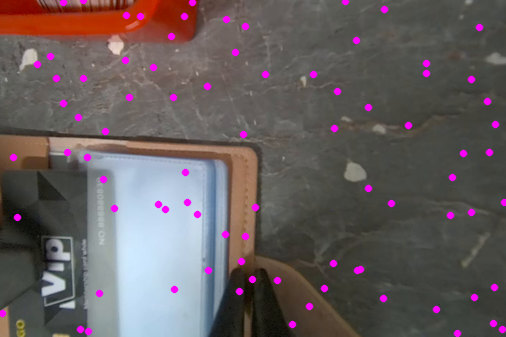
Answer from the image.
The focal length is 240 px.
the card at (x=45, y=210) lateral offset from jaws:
8.9 cm to the left
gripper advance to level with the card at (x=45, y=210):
2.1 cm
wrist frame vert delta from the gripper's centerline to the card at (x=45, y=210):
1.6 cm up
